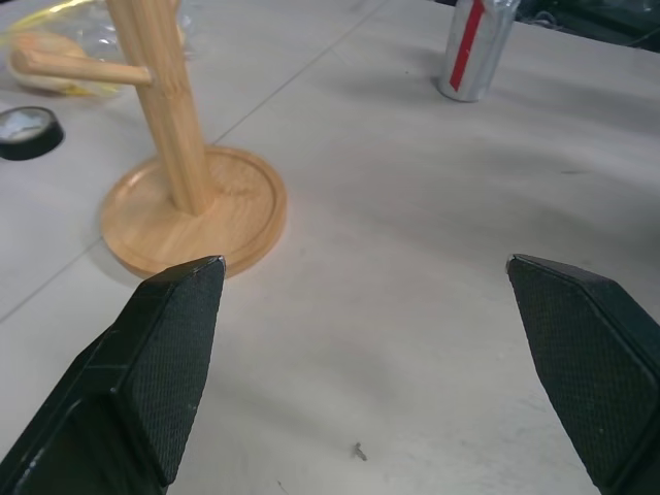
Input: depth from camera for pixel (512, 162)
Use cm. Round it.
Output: 35 centimetres
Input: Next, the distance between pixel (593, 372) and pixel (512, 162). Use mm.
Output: 314 millimetres
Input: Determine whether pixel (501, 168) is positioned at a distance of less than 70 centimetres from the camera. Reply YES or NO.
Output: YES
